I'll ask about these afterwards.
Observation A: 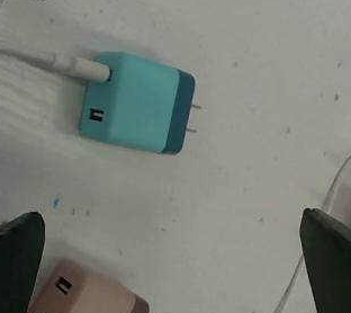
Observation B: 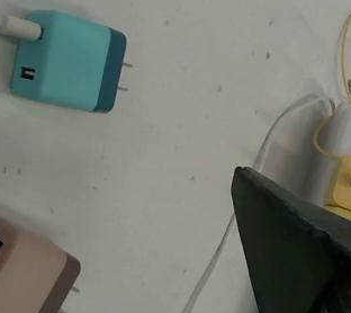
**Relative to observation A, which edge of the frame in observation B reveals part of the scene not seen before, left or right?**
right

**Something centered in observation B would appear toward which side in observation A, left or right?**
right

